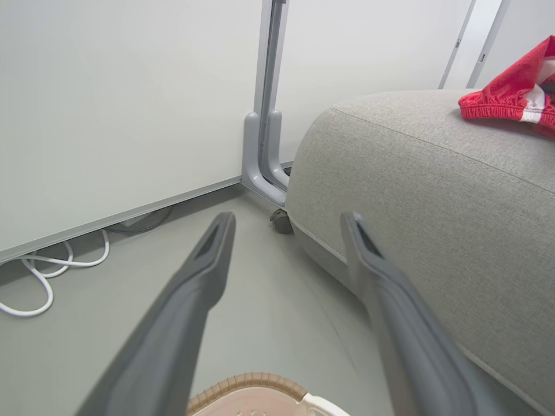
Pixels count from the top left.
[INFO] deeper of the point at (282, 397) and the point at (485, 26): the point at (485, 26)
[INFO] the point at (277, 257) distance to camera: 0.626m
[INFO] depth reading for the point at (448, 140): 0.329m
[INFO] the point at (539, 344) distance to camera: 0.269m
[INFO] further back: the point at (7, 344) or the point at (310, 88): the point at (310, 88)
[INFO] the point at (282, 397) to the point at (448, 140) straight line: 0.338m
